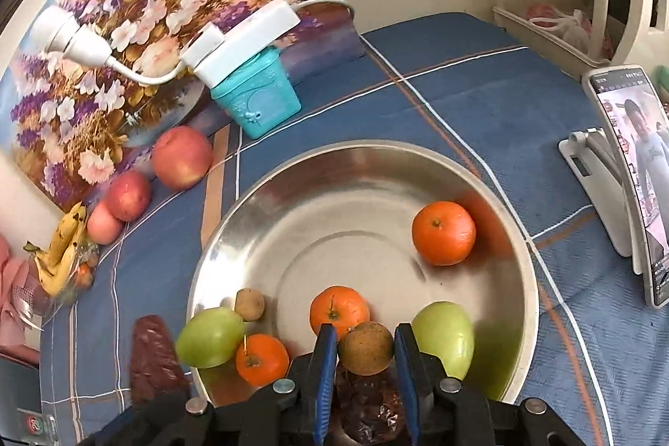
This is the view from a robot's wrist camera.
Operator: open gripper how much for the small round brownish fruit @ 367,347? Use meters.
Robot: Measured across, the small round brownish fruit @ 367,347 comes to 0.024 metres.
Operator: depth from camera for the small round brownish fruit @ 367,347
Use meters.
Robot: The small round brownish fruit @ 367,347 lies at roughly 0.115 metres from the camera.
